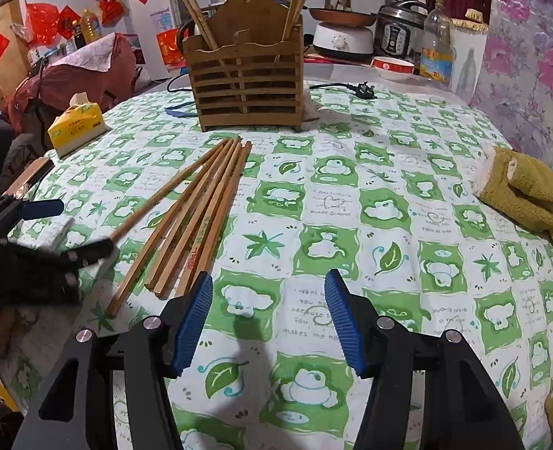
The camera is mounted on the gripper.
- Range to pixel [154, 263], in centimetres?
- 15.9 cm.
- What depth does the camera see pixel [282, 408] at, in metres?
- 0.098 m.
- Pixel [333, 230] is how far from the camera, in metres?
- 0.177 m.
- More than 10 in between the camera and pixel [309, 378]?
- No.
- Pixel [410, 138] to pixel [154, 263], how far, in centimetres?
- 32.2 cm.
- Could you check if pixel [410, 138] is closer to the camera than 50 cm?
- Yes.
